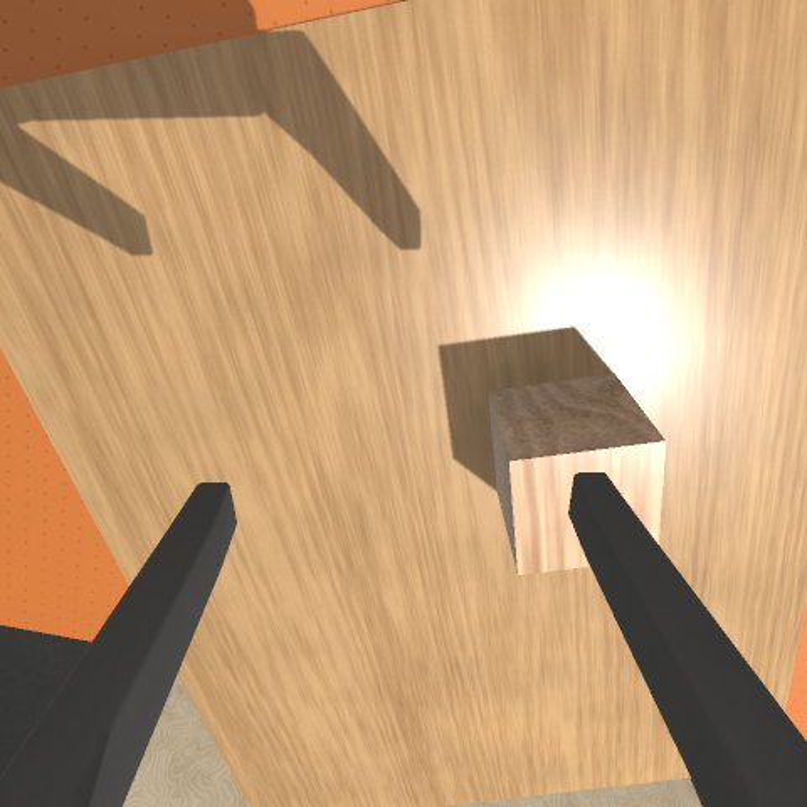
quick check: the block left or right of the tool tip Right!
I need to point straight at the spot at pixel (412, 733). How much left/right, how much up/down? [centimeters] Move the gripper 1 cm right and 26 cm down.
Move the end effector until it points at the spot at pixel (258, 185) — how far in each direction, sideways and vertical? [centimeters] The move is 5 cm left and 6 cm up.
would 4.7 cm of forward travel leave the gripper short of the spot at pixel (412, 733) yes
